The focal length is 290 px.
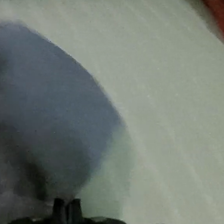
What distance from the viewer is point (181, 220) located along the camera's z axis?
0.711ft

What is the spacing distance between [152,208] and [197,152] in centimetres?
7.9

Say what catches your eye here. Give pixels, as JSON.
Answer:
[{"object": "blue cloth", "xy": [40, 106]}]

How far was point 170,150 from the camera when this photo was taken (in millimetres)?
263

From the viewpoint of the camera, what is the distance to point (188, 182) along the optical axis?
243 millimetres

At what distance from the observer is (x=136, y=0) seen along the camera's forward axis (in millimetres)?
460

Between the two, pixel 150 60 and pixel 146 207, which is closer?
pixel 146 207

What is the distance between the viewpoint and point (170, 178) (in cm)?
24.2

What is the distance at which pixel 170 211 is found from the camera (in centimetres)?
22.0

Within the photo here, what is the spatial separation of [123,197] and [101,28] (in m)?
0.239

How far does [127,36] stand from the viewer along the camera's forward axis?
0.377 meters

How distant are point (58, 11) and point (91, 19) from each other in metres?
0.049

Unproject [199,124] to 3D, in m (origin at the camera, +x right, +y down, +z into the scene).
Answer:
(0.093, 0.012, 0.295)

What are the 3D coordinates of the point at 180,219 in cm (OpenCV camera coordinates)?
(5.7, 8.4, 21.7)

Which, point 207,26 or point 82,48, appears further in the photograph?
point 207,26

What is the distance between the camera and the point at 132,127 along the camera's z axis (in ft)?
0.892

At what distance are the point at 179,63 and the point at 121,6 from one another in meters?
0.144
